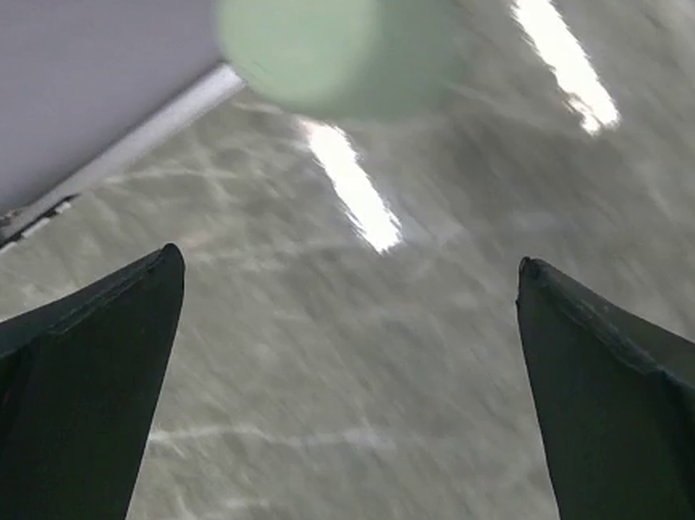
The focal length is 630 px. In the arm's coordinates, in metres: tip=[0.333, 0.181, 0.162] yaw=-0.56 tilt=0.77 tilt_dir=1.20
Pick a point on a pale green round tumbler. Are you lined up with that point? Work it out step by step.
Pale green round tumbler: at (335, 26)
Where the gripper would land, going straight down: (421, 192)
Gap right in the picture ~ -0.015 m
Gap up in the picture ~ 0.062 m
Picture right, in the arm's axes = (cos(yaw), sin(yaw)) = (cos(-0.56), sin(-0.56)) = (0.847, -0.531)
Picture up, in the arm's axes = (-sin(yaw), cos(yaw)) = (0.531, 0.847)
Move = gap right * picture right + gap up * picture up = -0.015 * (0.847, -0.531) + 0.062 * (0.531, 0.847) = (0.020, 0.060) m
New position = tip + move = (0.333, 0.181) + (0.020, 0.060) = (0.353, 0.241) m
Length of the move = sqrt(0.020**2 + 0.060**2) = 0.063 m
Lined up (within 0.02 m)? 0.063 >= 0.02, so no
